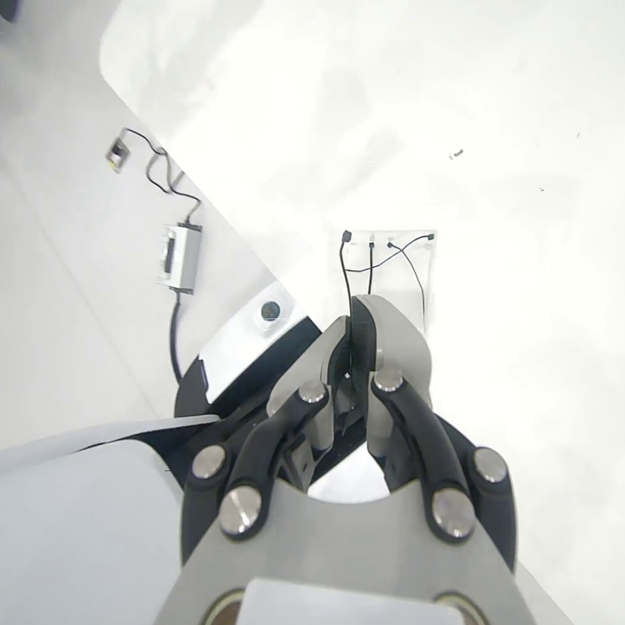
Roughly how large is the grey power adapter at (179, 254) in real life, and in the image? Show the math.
Physical size ≈ 26.8 cm
Edges: (175, 291), (184, 226)
Size in pixels = sqrt((184 - 175)^2 + (291 - 226)^2) = 66 px
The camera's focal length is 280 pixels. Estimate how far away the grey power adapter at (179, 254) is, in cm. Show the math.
Depth = focal length * physical size / size in pixels = 280 * 26.8 / 66 = 113.7 cm
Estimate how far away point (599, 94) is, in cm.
22.1
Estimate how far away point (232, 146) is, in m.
0.326
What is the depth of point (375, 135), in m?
0.277
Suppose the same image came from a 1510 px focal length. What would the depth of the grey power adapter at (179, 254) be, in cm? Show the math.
Depth = focal length * physical size / size in pixels = 1510 * 26.8 / 66 = 613.2 cm
